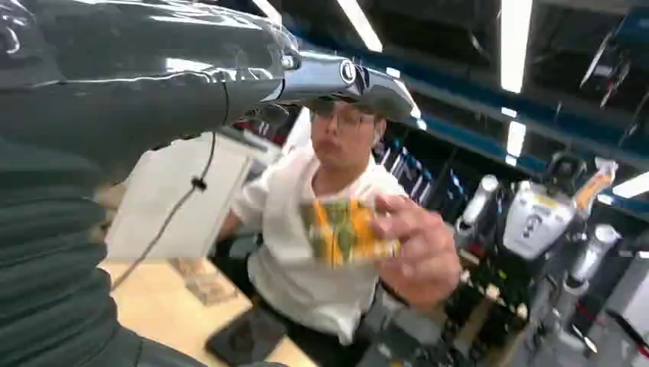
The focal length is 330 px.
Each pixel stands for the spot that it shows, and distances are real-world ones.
Pixel (569, 303) and pixel (582, 225) are 0.40 m apart.
From the look of it, pixel (582, 225) is 1.68 m from the camera.
The depth of pixel (569, 303) is 1.65 m.
